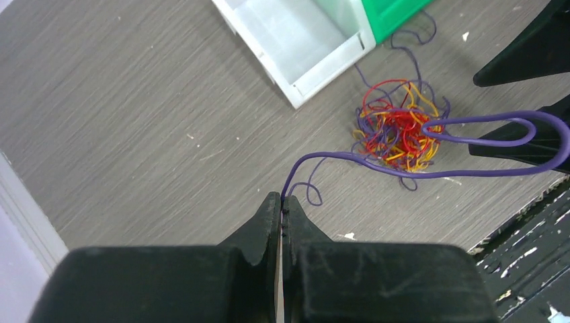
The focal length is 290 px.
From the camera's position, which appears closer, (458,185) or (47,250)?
(458,185)

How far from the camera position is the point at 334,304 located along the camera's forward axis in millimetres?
30

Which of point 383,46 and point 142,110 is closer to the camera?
point 383,46

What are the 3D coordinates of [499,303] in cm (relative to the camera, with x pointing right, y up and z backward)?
(24.3, -15.8, -32.5)

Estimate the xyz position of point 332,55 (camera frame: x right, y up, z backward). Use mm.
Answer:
(54, 122, -328)

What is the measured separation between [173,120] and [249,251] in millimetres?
365

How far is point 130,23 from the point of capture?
0.421 metres

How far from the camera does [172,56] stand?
1.336ft

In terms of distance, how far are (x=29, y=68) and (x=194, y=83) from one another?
275mm

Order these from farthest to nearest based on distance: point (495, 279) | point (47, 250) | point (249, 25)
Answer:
point (47, 250)
point (249, 25)
point (495, 279)

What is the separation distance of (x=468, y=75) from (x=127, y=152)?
457 mm

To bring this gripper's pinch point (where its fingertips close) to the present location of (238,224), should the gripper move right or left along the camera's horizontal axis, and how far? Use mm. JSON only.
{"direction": "left", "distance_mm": 58}

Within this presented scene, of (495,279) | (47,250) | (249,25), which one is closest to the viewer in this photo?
(495,279)

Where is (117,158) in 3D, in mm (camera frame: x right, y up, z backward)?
(-237, 7, -410)

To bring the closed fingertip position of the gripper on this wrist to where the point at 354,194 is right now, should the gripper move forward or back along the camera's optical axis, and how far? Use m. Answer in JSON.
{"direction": "forward", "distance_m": 0.209}

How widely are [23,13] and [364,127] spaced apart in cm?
54.9

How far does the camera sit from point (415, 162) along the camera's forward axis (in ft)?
1.113

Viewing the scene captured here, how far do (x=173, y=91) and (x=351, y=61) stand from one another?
24.3 cm

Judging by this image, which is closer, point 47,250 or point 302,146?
point 302,146

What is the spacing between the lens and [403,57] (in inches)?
14.15

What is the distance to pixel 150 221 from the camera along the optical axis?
0.397 metres

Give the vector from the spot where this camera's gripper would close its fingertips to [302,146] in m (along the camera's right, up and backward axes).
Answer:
(0.026, 0.039, -0.222)

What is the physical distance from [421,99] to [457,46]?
0.259 feet

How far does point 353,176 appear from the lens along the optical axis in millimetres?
360

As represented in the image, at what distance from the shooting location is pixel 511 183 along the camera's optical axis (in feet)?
1.090

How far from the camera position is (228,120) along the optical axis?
0.389 m

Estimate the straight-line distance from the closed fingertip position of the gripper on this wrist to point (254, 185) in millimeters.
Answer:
232
